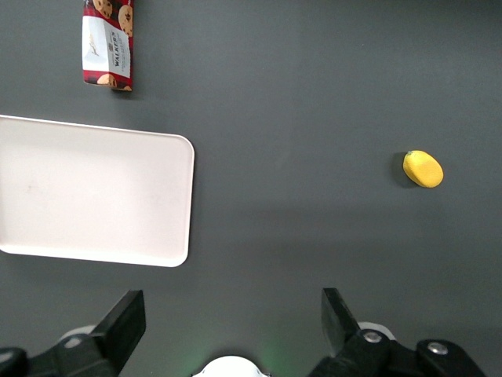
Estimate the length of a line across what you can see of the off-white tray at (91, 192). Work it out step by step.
True span ≈ 26.7 cm
Edge pixels: (87, 259), (98, 126)
Span in the image = √((98 − 87)² + (259 − 126)²) = 133 px
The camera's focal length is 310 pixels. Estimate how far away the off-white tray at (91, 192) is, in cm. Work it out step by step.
Distance from the camera = focal length × true span / span in the image = 310 × 26.7 / 133 = 62.2 cm
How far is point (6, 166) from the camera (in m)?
0.58
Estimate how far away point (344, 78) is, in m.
0.56
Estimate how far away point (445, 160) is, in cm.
59.0
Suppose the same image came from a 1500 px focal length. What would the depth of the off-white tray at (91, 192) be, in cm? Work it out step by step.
Distance from the camera = focal length × true span / span in the image = 1500 × 26.7 / 133 = 301.1 cm
